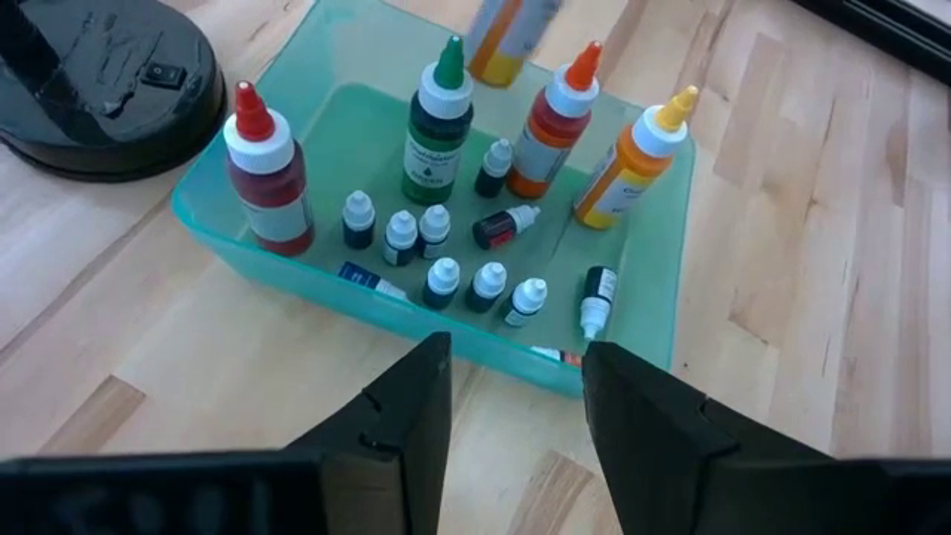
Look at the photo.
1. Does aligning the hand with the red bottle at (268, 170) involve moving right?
Nope
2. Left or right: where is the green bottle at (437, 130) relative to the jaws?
Left
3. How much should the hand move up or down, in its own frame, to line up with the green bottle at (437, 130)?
3.9 centimeters up
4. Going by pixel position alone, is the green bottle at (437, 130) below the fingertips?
Nope
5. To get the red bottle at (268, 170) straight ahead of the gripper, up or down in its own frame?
Up
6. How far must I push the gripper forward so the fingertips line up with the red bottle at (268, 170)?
11.8 centimeters
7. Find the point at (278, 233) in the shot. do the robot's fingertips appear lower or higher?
Lower
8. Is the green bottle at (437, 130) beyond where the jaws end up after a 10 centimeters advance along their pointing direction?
Yep
